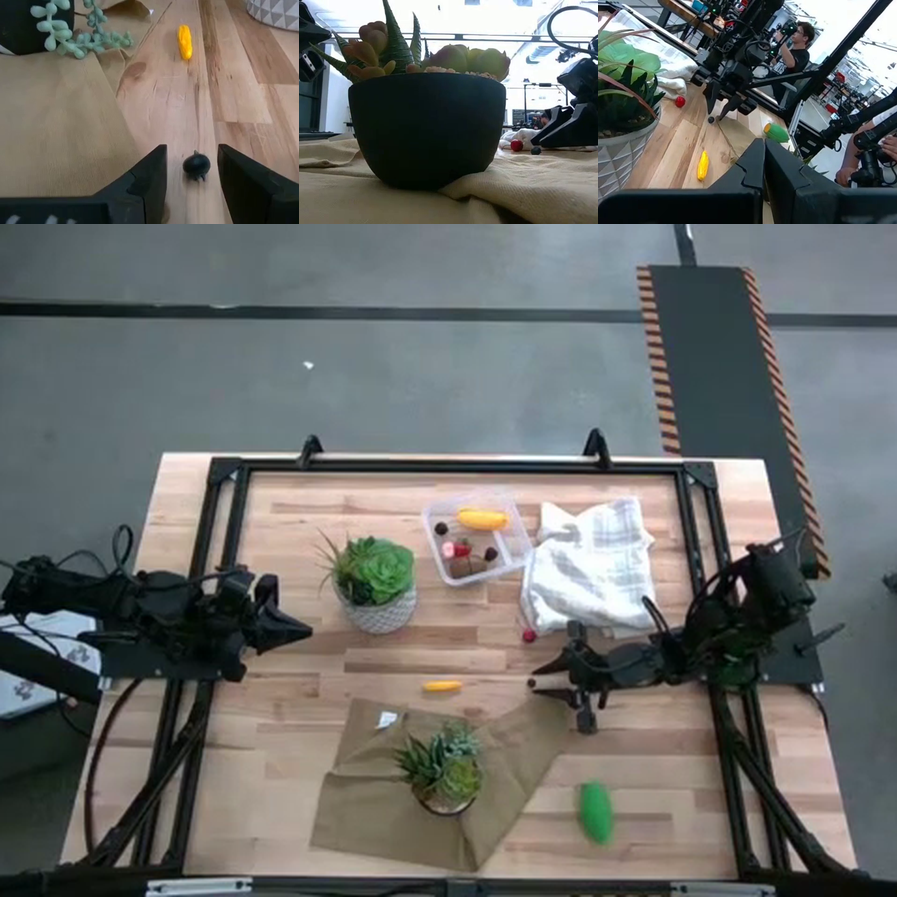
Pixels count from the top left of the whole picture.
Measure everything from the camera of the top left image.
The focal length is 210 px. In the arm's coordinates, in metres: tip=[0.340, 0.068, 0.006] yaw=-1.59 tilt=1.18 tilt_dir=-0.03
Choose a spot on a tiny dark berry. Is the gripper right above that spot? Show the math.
Tiny dark berry: pixel (196, 164)
Spot straight below the gripper: (194, 161)
Gap right in the image ≈ 0.001 m
Gap up in the image ≈ -0.002 m
Image right, in the arm's axes = (cos(yaw), sin(yaw)) = (cos(-1.59), sin(-1.59)) = (-0.019, -1.000)
Image up, in the arm's axes = (-sin(yaw), cos(yaw)) = (1.000, -0.019)
Move = gap right * image right + gap up * image up = 0.001 * (-0.019, -1.000) + (-0.002) * (1.000, -0.019) = (-0.002, -0.001) m
Target = tip + move = (0.340, 0.068) + (-0.002, -0.001) = (0.338, 0.067) m
Distance to move = sqrt((-0.002)^2 + (-0.001)^2) = 0.002 m
Lined up (within 0.02 m)? 0.002 < 0.02, so yes
